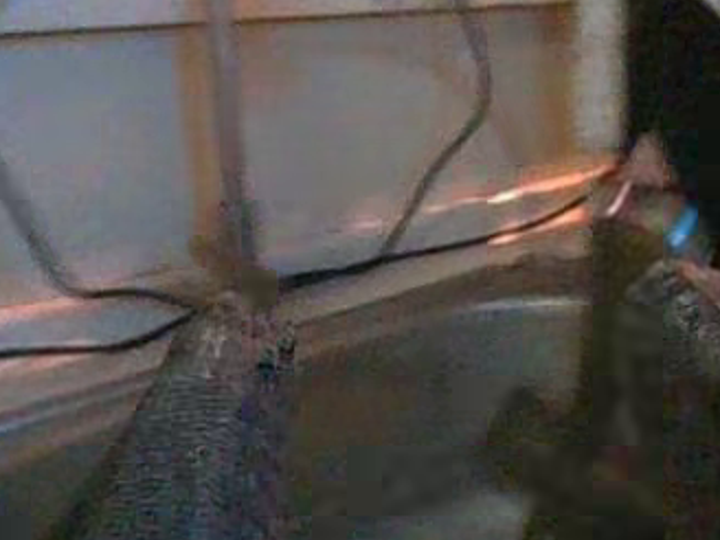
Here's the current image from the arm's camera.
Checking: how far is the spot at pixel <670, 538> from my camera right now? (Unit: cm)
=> Somewhere near 9 centimetres.
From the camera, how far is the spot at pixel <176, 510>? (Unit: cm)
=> Approximately 7 centimetres.
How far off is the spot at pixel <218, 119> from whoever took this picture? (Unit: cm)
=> Close to 55 centimetres.
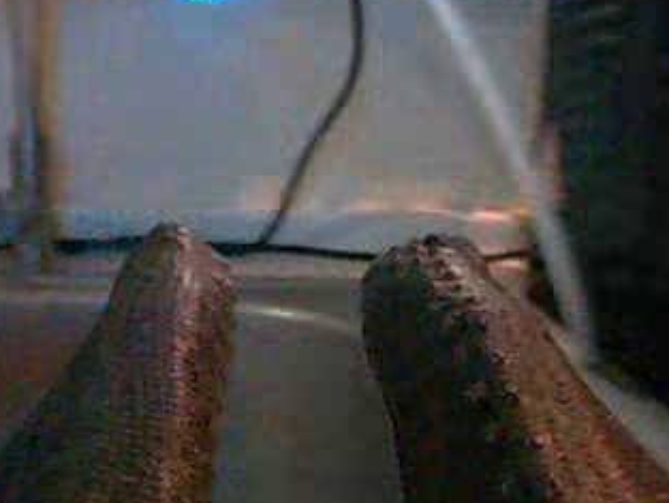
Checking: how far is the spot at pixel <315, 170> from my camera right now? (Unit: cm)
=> Somewhere near 59 centimetres.
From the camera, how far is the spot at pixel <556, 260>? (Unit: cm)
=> Approximately 46 centimetres.
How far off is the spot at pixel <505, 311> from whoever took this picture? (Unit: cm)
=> Close to 8 centimetres.
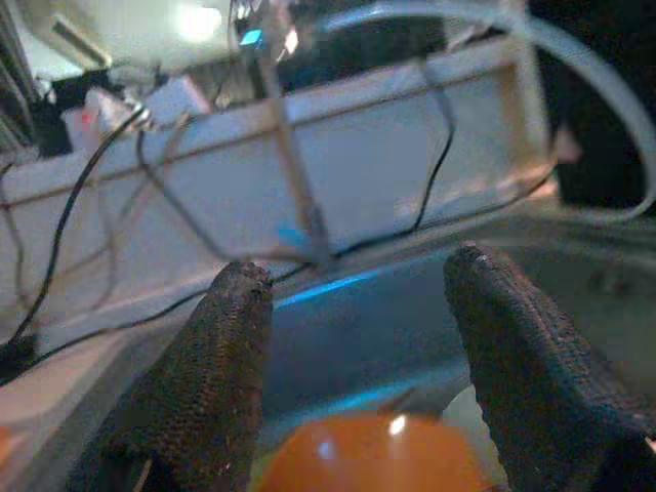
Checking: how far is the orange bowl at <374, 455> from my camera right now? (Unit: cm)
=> Somewhere near 38 centimetres.
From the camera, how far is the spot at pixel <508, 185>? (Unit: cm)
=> Approximately 63 centimetres.
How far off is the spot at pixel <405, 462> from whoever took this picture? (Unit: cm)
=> Close to 36 centimetres.
